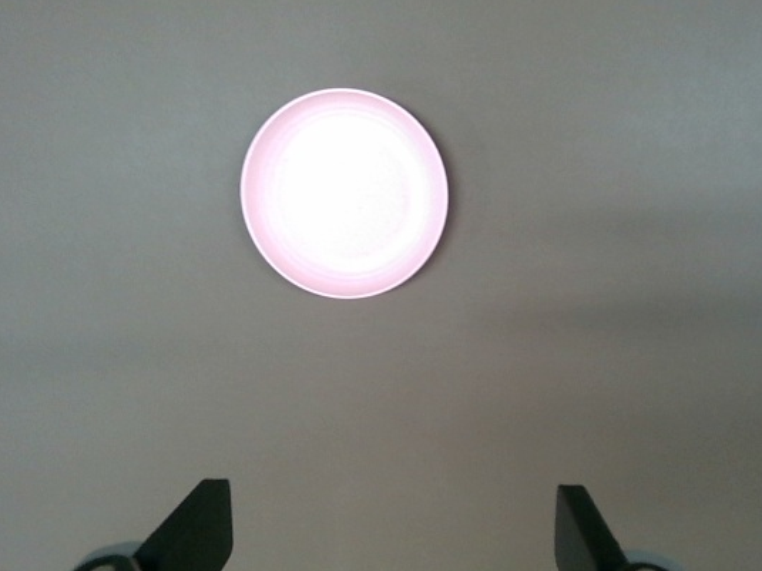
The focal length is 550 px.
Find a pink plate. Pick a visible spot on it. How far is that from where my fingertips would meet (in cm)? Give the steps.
Where the fingertips would meet: at (394, 516), depth: about 16.4 cm
Pink plate: at (345, 192), depth: about 54.6 cm
Forward = object depth - fingertip depth = 54.6 - 16.4 = 38.2 cm
Right of the fingertips: about -7.2 cm
Down from the fingertips: about -17.6 cm
Distance = sqrt(forward^2 + right^2 + down^2) = sqrt(38.2^2 + (-7.2)^2 + (-17.6)^2) = 42.7 cm
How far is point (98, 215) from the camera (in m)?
0.557
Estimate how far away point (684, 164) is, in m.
0.540
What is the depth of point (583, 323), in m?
0.577
